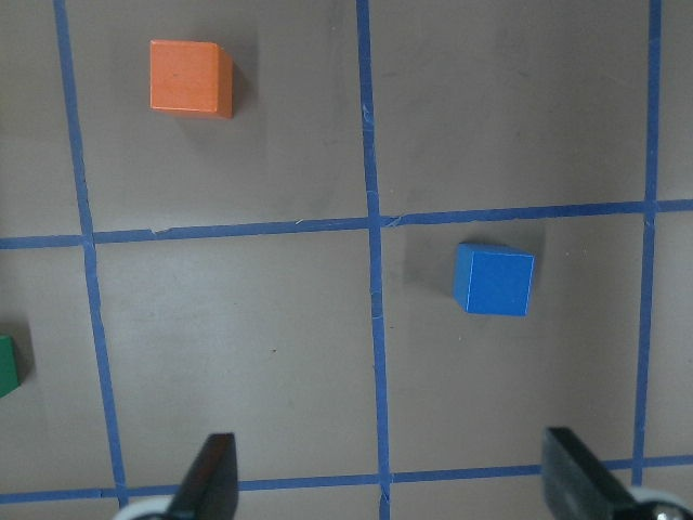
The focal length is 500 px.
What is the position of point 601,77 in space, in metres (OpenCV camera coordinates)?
(0.204, -0.147, 0.411)

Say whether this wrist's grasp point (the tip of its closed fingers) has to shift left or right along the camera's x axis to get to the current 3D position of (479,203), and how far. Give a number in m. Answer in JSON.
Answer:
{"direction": "right", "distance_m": 0.096}

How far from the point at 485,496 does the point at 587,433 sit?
0.364 ft

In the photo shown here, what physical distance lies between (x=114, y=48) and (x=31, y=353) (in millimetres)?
274

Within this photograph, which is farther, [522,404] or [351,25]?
[522,404]

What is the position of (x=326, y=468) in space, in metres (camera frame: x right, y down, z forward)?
(-0.024, 0.196, 0.463)

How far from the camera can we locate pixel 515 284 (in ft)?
1.262

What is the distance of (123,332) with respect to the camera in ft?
1.446

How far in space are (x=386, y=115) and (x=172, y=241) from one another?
8.25 inches

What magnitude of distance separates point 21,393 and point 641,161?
0.580 meters

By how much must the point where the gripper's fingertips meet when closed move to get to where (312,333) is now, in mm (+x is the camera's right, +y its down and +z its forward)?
(-47, 8, 283)

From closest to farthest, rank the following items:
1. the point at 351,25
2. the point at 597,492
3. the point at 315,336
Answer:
1. the point at 597,492
2. the point at 351,25
3. the point at 315,336

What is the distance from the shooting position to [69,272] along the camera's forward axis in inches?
17.01

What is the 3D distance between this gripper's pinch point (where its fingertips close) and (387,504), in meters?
0.354

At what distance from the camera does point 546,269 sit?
0.435 m

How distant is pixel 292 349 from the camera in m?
0.445

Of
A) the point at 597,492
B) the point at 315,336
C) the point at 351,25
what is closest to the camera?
the point at 597,492

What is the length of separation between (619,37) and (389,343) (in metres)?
0.319

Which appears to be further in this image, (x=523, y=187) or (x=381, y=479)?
(x=381, y=479)

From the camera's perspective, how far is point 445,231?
42.9 centimetres

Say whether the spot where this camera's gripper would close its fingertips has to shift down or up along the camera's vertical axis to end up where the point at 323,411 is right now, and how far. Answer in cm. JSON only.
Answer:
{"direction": "down", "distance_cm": 8.0}

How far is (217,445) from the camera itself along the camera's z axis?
0.445 feet

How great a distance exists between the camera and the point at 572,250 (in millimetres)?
433

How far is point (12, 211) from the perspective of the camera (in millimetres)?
424

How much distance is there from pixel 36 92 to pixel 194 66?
5.99 inches

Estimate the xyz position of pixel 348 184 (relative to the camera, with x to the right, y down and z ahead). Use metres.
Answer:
(-0.004, -0.061, 0.423)

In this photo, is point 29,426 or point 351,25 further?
point 29,426
